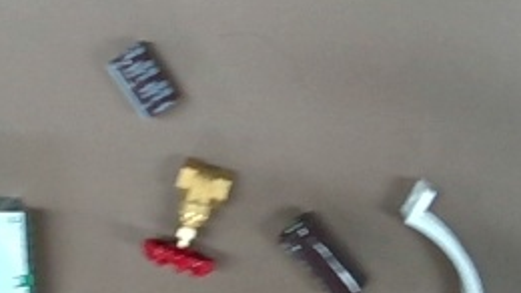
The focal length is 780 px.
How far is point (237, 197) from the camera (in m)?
0.55
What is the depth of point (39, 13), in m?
0.54
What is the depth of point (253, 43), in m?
0.53
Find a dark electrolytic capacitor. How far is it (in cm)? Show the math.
Position in the image: (305, 237)
Endpoints: (292, 223), (360, 291)
Apparent size = √((360 − 292)² + (291 − 223)²) = 96 px
True size ≈ 6.5 cm
Depth = focal length × true size ÷ apparent size = 780 × 6.5 ÷ 96 = 52.8 cm
